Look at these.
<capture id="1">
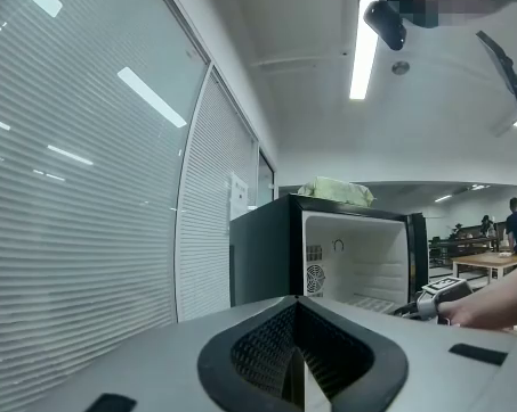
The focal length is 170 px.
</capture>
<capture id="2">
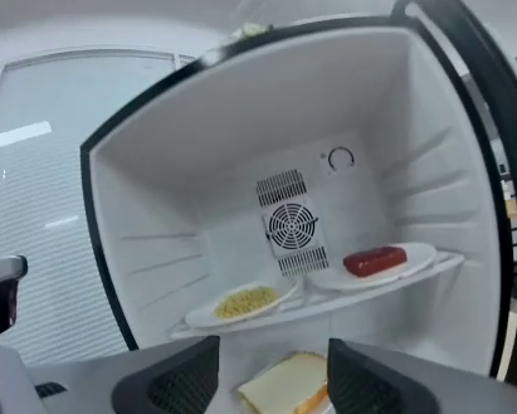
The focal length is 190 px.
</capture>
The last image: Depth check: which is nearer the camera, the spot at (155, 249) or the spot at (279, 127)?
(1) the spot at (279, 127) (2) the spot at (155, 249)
2

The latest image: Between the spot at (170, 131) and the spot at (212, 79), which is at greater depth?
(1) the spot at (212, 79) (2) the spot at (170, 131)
2

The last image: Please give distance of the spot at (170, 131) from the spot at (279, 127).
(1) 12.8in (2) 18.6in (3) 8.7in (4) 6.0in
4

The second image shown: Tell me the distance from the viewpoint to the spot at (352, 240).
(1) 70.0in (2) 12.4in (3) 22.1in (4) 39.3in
2

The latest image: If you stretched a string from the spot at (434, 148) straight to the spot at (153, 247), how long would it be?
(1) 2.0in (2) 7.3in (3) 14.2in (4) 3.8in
3

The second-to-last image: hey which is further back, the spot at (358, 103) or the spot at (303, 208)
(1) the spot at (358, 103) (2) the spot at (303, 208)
1

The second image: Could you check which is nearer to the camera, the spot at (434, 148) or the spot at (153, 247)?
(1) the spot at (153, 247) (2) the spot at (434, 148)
2

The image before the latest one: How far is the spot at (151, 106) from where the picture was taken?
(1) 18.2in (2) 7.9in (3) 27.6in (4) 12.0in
3

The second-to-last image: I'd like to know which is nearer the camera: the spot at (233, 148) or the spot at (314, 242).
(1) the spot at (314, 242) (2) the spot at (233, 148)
1

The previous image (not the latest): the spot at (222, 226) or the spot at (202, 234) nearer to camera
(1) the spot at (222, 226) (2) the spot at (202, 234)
2

